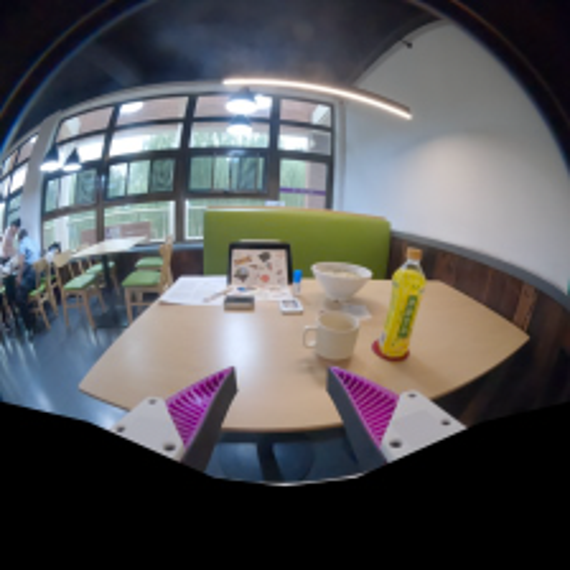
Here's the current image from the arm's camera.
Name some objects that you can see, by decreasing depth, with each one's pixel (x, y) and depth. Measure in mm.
- wooden chair: [148, 263], 2340 mm
- pendant lamp: [240, 125], 2063 mm
- wooden chair: [138, 283], 1725 mm
- pendant lamp: [240, 103], 1519 mm
- green bench: [311, 235], 1436 mm
- white bowl: [337, 288], 681 mm
- white mug: [337, 337], 390 mm
- yellow drink bottle: [408, 283], 371 mm

